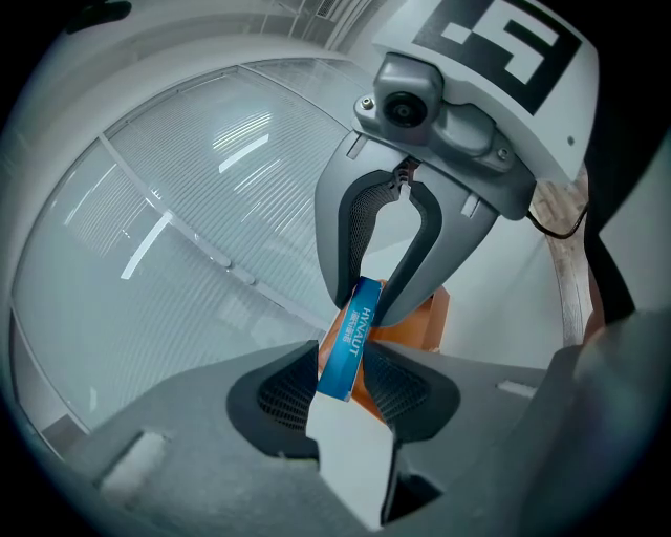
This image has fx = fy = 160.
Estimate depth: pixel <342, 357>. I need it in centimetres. 7.2cm.
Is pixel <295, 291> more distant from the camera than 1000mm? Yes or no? No.
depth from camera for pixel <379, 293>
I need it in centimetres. 10.5cm.
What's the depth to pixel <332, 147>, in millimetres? 809mm.
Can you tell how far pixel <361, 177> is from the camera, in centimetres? 9.8cm.
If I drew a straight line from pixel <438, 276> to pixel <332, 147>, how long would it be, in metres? 1.019m.
